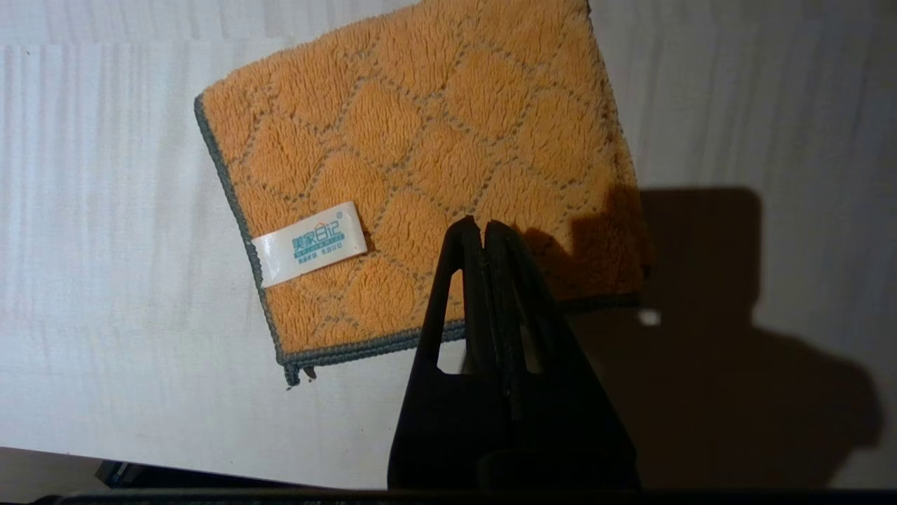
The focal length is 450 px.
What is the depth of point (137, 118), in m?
0.217
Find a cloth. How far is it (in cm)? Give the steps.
Position in the image: (420, 155)
Edge pixels: (238, 220), (620, 127)
Apparent size = √((620 − 238)² + (220 − 127)²) = 393 px
Real size ≈ 16.3 cm
Depth = focal length × real size / apparent size = 450 × 16.3 / 393 = 18.7 cm
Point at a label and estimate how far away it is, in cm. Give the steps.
Position in the image: (309, 243)
Edge pixels: (299, 221), (316, 269)
Apparent size = √((316 − 299)² + (269 − 221)²) = 51 px
Real size ≈ 2.2 cm
Depth = focal length × real size / apparent size = 450 × 2.2 / 51 = 19.4 cm
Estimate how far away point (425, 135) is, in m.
0.179
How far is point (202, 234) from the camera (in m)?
0.216
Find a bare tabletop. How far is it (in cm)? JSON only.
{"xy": [104, 210], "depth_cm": 22.4}
